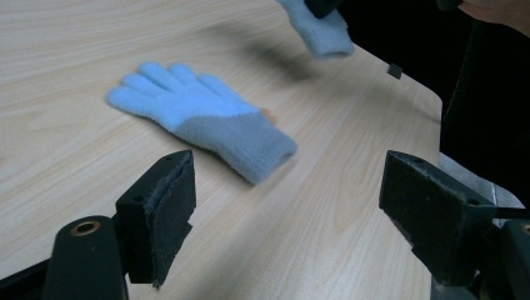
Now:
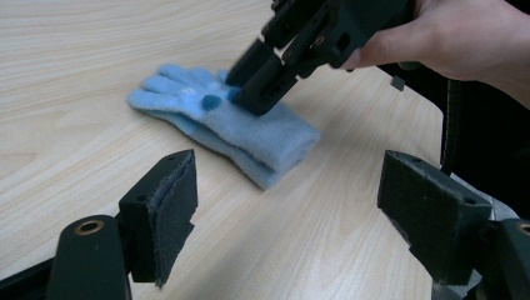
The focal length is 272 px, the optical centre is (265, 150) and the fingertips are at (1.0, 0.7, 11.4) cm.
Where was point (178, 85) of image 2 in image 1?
[157, 84]
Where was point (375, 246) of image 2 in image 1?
[371, 243]
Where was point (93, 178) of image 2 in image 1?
[68, 182]
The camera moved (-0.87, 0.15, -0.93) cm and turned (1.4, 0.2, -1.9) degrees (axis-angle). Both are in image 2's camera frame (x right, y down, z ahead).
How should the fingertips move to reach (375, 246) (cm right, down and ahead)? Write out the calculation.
Match in image 1: (371, 243)
Lens distortion: small
Without the rotation = (371, 243) rotated by (-1.4, -0.2, 1.9) degrees = (368, 254)
Parallax in y = 254 − 246 = 8 px, too small to triangulate
Depth by eye ≈ 19.0 cm
Right of the camera = (x − centre x) × depth ÷ focal length = (375 − 265) × 19.0 ÷ 272 = 7.7 cm
Down from the camera = (y − centre y) × depth ÷ focal length = (246 − 150) × 19.0 ÷ 272 = 6.7 cm
Offset = (right, down, depth) − fingertips = (7.7, 6.7, 19.0) − (1.0, 0.7, 11.4) = (6.7, 6.0, 7.6) cm
Would the fingertips close on that exact spot? no
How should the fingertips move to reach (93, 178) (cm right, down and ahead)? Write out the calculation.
Match in image 1: (68, 182)
Lens distortion: small
Without the rotation = (68, 182) rotated by (-1.4, -0.2, 1.9) degrees = (65, 182)
Parallax in x = 65 − 93 = -28 px
Pixels from centre = 65 − 265 = -200 px
Depth = (focal length × move right − pixels from centre × move ahead) ÷ parallax = (272 × (-0.87) − (-200) × (-0.93)) ÷ (-28) = (-236.64 − 186) ÷ (-28) = -422.64 ÷ (-28) = 15.1 cm
Right of the camera = (x − centre x) × depth ÷ focal length = (93 − 265) × 15.1 ÷ 272 = -9.5 cm
Down from the camera = (y − centre y) × depth ÷ focal length = (178 − 150) × 15.1 ÷ 272 = 1.6 cm
Offset = (right, down, depth) − fingertips = (-9.5, 1.6, 15.1) − (1.0, 0.7, 11.4) = (-10.5, 0.9, 3.7) cm
Would the fingertips close on that exact spot? no
